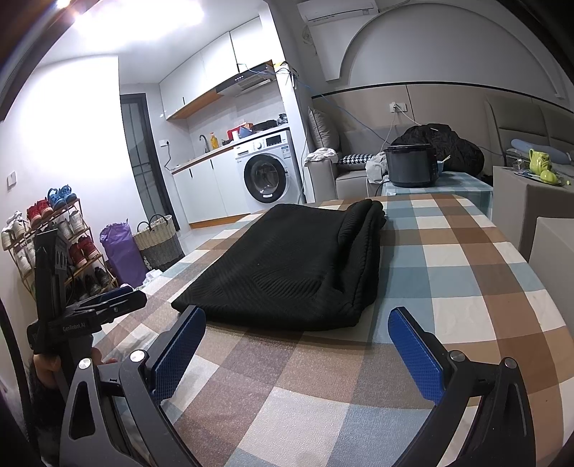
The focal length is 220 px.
At what distance from the camera does pixel (297, 217) appear (feet)?
Answer: 1.6 feet
Estimate how far from the lens pixel (325, 71) is. Report lengths in feet.
Answer: 7.1 feet
How far away does pixel (345, 387) sit from the point where this was shot (feet)?
Answer: 0.5 feet
